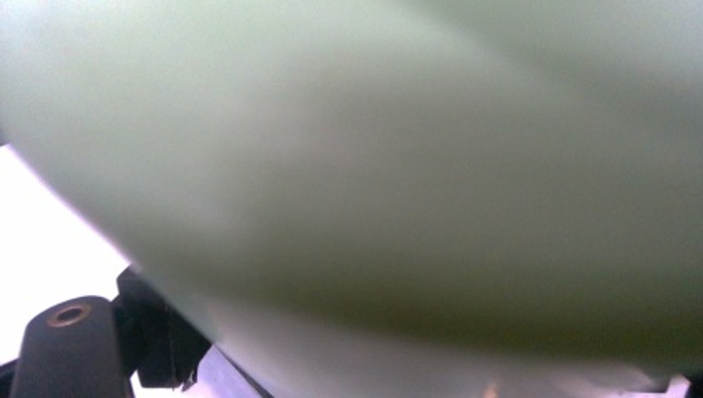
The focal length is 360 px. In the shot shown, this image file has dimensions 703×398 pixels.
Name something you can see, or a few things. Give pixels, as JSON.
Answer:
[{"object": "green pump bottle", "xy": [373, 189]}]

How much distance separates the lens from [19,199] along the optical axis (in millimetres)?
304

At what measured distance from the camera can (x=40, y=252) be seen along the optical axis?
0.277m

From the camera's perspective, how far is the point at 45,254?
0.907ft

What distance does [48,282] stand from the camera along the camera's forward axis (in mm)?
263

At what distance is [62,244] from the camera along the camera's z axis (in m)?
0.283
